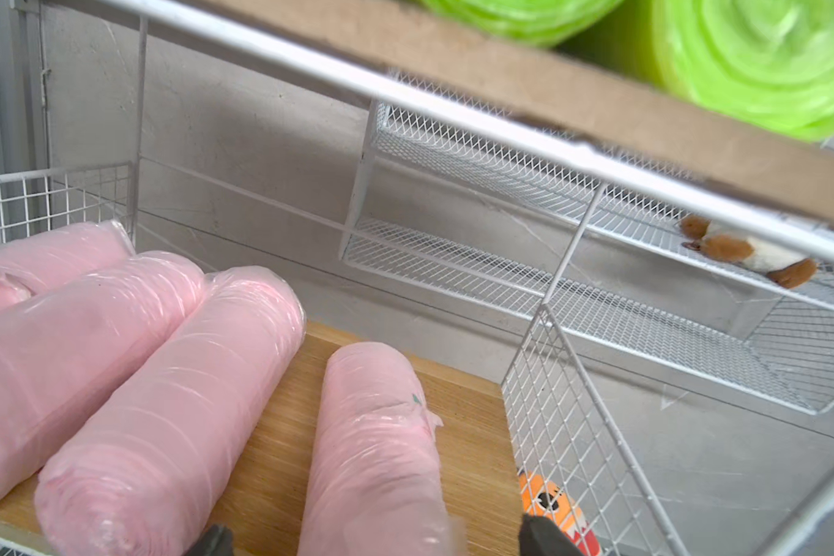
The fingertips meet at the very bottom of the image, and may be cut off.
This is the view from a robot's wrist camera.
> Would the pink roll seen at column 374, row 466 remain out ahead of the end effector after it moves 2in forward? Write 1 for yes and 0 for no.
0
